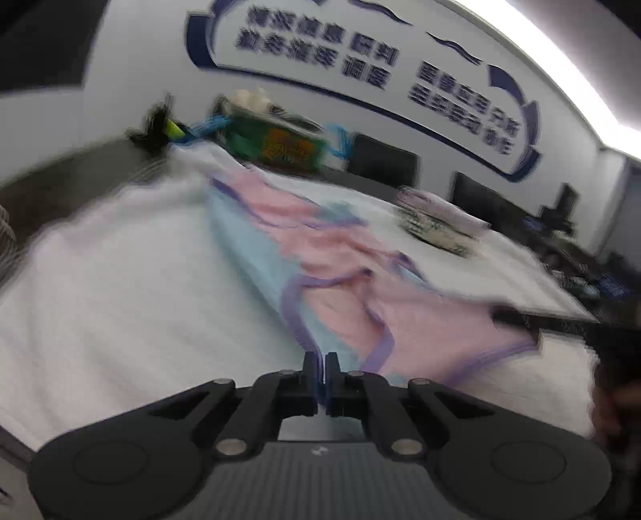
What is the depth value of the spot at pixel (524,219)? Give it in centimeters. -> 256.3
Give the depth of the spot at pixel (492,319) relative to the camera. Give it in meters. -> 0.231
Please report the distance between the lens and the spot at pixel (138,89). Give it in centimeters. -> 189.4
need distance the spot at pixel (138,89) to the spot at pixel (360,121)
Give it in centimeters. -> 213.7
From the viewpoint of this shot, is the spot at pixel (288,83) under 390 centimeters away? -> yes
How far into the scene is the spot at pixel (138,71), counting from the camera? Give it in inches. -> 70.3
